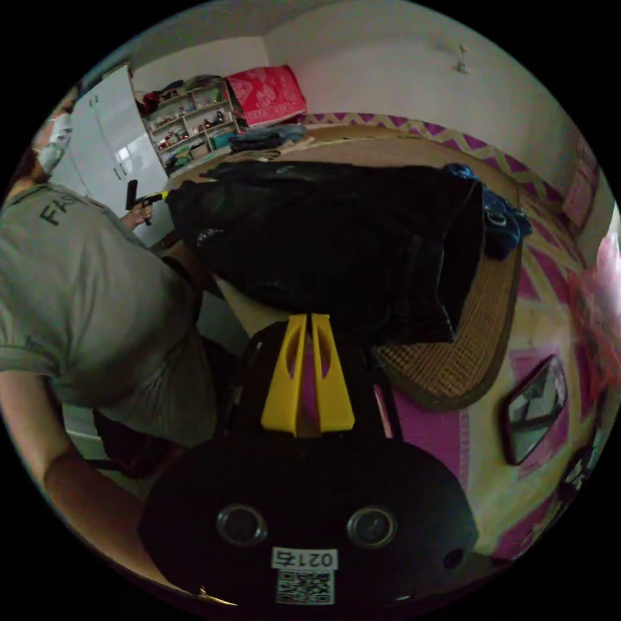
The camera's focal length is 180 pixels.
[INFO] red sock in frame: nope
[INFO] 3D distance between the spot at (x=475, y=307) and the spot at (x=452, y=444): 8 inches
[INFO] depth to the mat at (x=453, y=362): 7 inches
